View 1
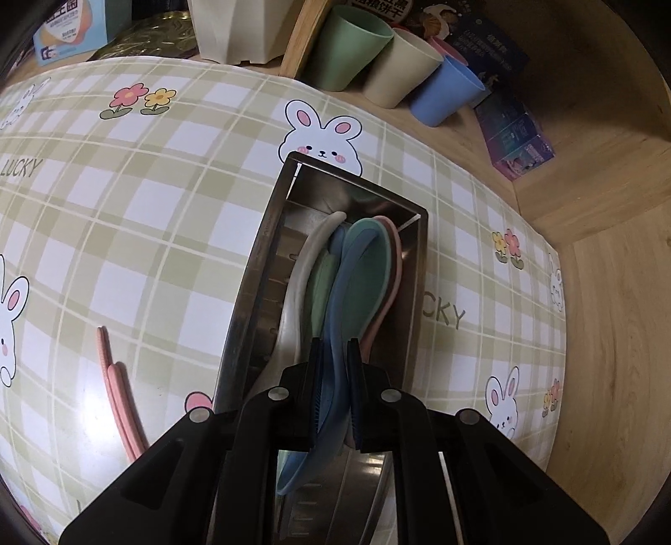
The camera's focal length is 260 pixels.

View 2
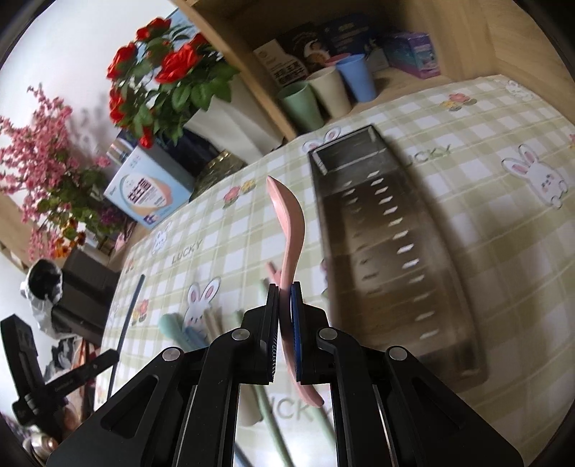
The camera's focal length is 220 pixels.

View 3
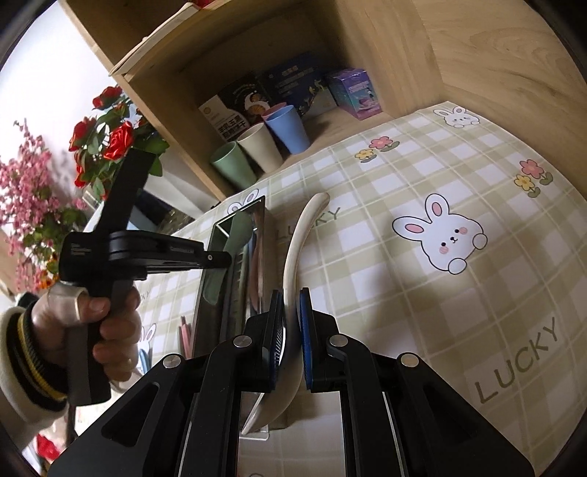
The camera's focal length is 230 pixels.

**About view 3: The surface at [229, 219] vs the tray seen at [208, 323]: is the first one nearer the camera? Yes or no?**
No.

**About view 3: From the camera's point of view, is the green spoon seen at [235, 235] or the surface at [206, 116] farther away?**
surface at [206, 116]

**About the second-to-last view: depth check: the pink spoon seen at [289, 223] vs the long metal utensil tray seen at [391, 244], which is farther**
long metal utensil tray

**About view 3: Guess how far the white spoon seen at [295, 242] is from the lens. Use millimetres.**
130

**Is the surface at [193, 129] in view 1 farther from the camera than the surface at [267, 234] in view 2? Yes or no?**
No.

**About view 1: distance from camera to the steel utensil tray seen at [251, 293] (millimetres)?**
108

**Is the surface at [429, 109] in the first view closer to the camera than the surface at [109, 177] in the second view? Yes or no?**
Yes.

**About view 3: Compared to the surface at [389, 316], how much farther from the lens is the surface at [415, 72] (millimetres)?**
122

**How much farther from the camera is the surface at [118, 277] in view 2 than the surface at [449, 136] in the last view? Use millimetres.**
514

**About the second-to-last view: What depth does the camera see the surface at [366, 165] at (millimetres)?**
261

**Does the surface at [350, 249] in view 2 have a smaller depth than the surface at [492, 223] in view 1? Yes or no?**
Yes.

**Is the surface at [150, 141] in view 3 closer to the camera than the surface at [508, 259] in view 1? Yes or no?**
No.

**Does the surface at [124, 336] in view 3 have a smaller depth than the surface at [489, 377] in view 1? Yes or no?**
Yes.

